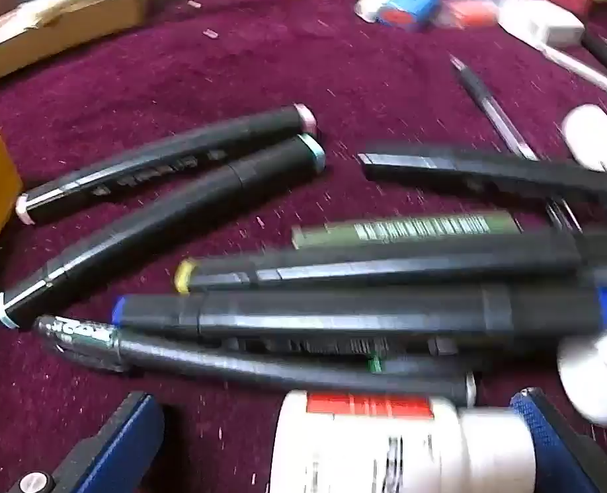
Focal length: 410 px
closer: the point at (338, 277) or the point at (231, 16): The point at (338, 277)
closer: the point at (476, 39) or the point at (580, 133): The point at (580, 133)
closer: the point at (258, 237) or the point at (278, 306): The point at (278, 306)
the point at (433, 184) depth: 17 cm
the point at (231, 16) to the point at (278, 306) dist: 28 cm
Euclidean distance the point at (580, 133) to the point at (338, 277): 14 cm
